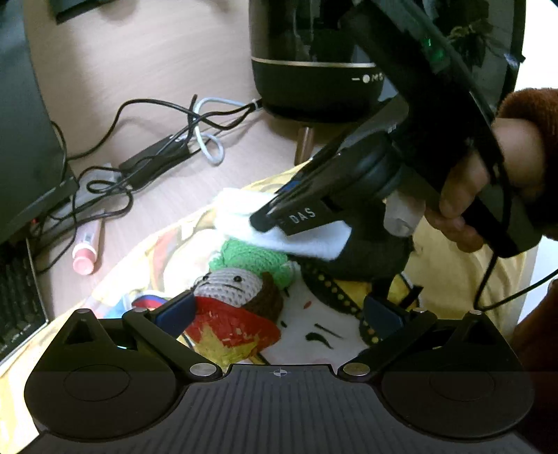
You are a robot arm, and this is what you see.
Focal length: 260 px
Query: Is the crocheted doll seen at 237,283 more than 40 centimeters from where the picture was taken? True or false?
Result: false
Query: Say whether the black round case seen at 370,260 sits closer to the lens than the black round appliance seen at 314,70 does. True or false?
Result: true
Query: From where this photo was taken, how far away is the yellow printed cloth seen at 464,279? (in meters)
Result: about 0.219 meters
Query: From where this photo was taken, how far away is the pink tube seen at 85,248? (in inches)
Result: about 9.6 inches
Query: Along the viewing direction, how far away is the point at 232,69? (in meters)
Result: about 0.416 meters
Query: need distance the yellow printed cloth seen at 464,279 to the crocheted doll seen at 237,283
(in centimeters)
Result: about 22.5 centimeters
